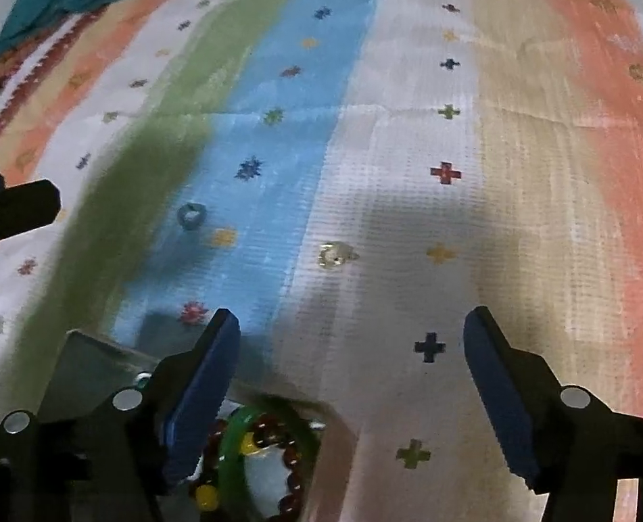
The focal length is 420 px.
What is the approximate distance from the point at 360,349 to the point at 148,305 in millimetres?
143

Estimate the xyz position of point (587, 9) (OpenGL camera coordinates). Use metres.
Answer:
(0.290, 0.272, -0.325)

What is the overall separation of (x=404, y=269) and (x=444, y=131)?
0.112 meters

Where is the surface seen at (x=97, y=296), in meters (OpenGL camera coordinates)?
(-0.163, -0.029, -0.270)

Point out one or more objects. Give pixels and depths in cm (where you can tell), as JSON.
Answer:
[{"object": "pale ring", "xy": [337, 255]}, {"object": "tin", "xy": [323, 498], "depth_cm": 13.9}]

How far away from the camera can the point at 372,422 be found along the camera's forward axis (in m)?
0.197

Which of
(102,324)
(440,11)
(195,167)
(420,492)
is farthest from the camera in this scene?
(440,11)

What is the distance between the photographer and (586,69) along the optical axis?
0.279 metres

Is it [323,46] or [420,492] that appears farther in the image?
[323,46]

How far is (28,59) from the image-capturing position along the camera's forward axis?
1.855 ft

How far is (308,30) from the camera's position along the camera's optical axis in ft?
1.264

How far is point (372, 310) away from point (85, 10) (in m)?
0.813

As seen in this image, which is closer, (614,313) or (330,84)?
(614,313)

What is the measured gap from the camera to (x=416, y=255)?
0.236m

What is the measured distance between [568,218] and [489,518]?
0.178 metres

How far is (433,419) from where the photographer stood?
0.622 ft

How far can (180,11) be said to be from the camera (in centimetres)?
48.0

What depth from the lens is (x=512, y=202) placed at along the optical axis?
0.238m
